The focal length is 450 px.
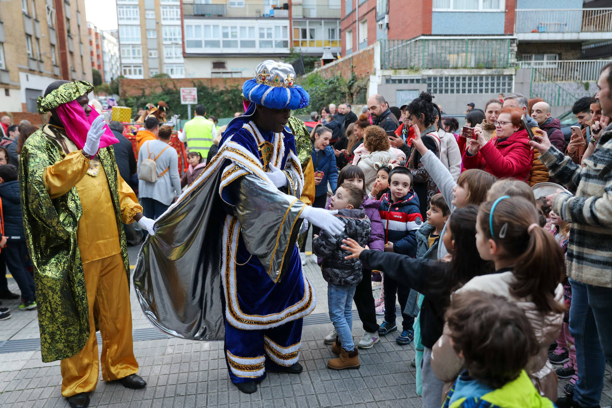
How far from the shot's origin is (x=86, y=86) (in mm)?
3045

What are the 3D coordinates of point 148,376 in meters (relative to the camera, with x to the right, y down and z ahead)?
(-1.15, 1.26, 3.33)

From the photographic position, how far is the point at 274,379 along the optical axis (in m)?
3.28

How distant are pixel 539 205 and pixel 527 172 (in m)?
0.90

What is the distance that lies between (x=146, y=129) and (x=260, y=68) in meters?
4.58

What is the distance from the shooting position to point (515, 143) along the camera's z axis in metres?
3.71

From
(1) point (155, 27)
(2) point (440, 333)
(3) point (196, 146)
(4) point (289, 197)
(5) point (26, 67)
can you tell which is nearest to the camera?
(2) point (440, 333)

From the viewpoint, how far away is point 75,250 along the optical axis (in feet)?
9.52

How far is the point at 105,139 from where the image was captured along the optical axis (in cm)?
297

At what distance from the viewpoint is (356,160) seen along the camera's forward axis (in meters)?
5.21

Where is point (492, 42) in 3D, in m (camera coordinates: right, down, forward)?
(6.48, -5.62, 15.77)

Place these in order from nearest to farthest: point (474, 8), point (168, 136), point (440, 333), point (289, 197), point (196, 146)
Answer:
point (440, 333) < point (289, 197) < point (168, 136) < point (196, 146) < point (474, 8)

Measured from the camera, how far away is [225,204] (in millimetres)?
3115

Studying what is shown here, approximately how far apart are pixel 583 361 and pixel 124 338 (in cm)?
295

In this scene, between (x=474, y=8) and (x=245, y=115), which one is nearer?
(x=245, y=115)

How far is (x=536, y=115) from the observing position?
5219 millimetres

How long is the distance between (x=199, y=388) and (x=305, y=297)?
3.16 feet

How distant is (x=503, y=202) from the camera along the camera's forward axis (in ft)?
5.81

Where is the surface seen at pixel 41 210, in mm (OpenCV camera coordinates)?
(-1604, 39, 2758)

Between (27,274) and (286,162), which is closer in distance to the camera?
(286,162)

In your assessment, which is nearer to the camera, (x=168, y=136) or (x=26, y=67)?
(x=168, y=136)

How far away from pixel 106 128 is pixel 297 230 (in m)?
1.39

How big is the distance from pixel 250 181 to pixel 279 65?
29.8 inches
